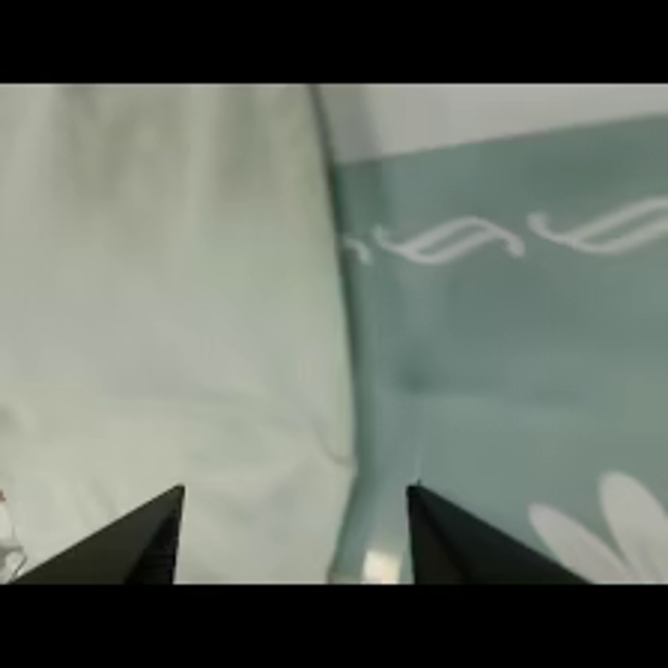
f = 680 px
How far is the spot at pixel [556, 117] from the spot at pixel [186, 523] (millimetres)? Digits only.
207
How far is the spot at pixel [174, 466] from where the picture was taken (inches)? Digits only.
10.4
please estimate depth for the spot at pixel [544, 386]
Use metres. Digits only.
0.163
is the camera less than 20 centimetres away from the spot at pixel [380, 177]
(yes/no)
yes
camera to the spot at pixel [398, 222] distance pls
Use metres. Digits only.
0.161
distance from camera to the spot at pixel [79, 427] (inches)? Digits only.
11.3
